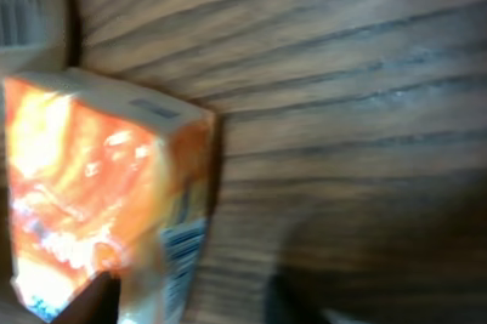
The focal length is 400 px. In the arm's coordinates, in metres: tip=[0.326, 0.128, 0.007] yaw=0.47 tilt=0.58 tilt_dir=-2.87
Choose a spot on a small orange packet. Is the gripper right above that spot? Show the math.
Small orange packet: pixel (108, 140)
Spot straight below the gripper: (227, 259)
Gap right in the image ≈ -0.014 m
Gap up in the image ≈ 0.039 m
Image right, in the arm's axes = (cos(yaw), sin(yaw)) = (cos(0.47), sin(0.47)) = (0.892, 0.453)
Image up, in the arm's axes = (-sin(yaw), cos(yaw)) = (-0.453, 0.892)
Move = gap right × image right + gap up × image up = -0.014 × (0.892, 0.453) + 0.039 × (-0.453, 0.892) = (-0.030, 0.028) m
Target = tip + move = (0.326, 0.128) + (-0.030, 0.028) = (0.296, 0.156) m
Distance to move = √((-0.030)² + 0.028²) = 0.041 m
Lined up (within 0.02 m)? 0.041 ≥ 0.02, so no
